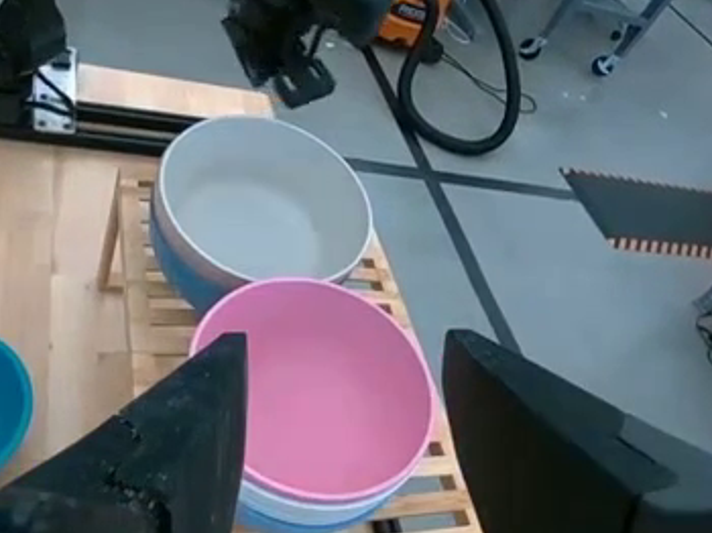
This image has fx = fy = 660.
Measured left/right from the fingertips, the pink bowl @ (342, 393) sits 3.1 centimetres to the right.
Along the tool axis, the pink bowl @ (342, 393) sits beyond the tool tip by 27.8 centimetres.
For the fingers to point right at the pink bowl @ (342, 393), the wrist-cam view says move down.
